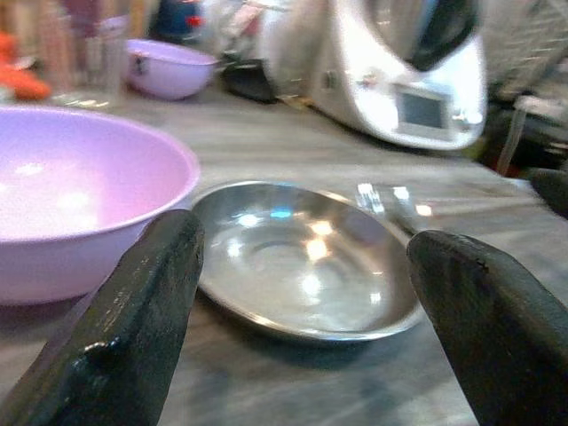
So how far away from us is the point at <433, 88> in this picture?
The estimated depth of the point at <433, 88> from the camera is 24.0 inches.

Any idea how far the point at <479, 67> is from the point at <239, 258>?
distance from the point at <479, 67> to the point at <239, 258> is roughly 26.1 inches

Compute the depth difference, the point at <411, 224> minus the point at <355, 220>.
The distance from the camera to the point at <411, 224> minus the distance to the point at <355, 220> comes out to 1.9 inches.

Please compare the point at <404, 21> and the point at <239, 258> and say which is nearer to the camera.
Of the point at <404, 21> and the point at <239, 258>, the camera is closer to the point at <239, 258>.

